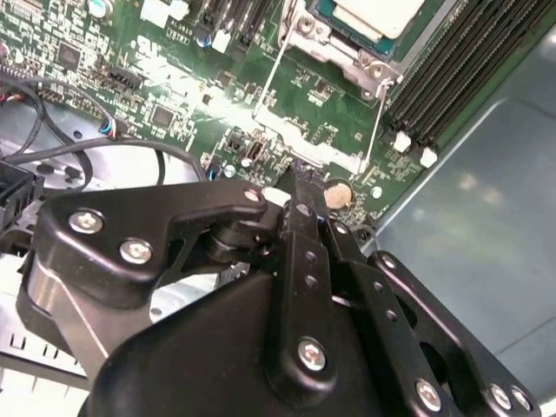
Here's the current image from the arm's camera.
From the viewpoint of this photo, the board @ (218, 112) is 20.8 cm away.
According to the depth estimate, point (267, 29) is 18.3 cm from the camera.
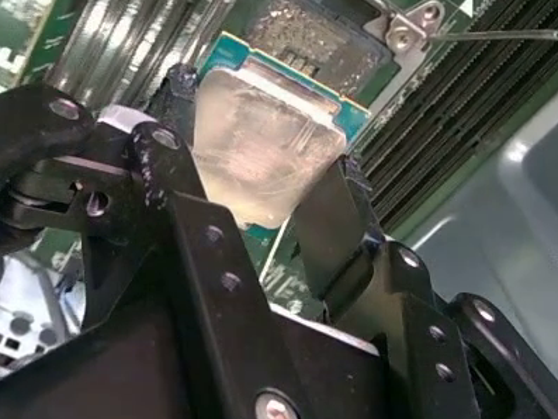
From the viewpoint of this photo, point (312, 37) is 19.8 cm away.
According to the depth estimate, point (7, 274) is 27.9 cm from the camera.
